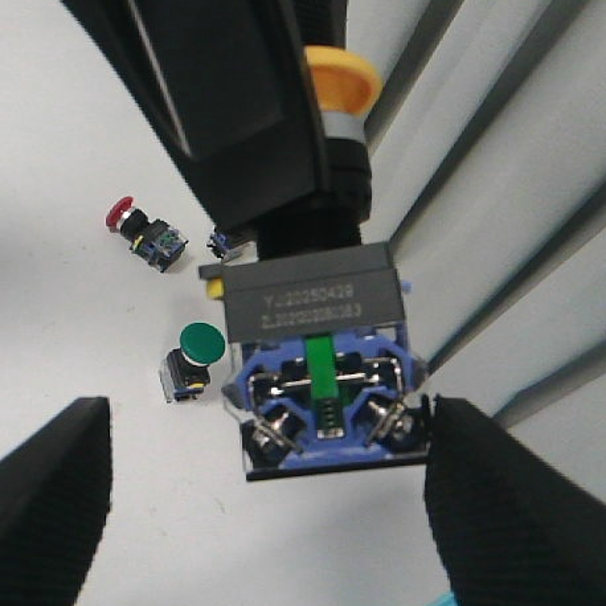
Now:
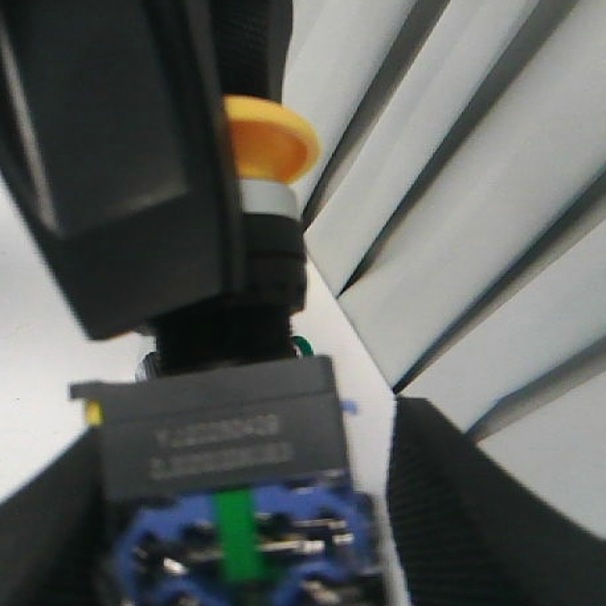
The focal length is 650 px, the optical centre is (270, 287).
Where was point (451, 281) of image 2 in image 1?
[464, 279]
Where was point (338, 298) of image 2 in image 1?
hidden
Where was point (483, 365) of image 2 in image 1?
[496, 362]
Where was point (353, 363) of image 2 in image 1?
hidden
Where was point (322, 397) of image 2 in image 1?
moved
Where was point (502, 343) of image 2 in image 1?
[514, 340]
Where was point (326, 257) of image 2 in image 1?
hidden
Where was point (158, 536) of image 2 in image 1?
moved
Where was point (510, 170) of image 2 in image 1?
[522, 170]
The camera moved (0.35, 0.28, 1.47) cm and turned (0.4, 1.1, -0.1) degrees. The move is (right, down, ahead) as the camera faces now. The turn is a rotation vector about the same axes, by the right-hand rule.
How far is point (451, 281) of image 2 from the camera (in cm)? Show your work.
Same point in image 1: (464, 279)
Lens distortion: small
Without the rotation = (464, 279) rotated by (-0.4, -1.1, 0.1) degrees = (450, 284)
Disparity in y = 284 - 281 = 3 px, too small to triangulate
Depth by eye: about 58.1 cm
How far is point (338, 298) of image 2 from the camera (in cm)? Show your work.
Same point in image 1: hidden, so can't triangulate
Depth by eye: about 74.3 cm
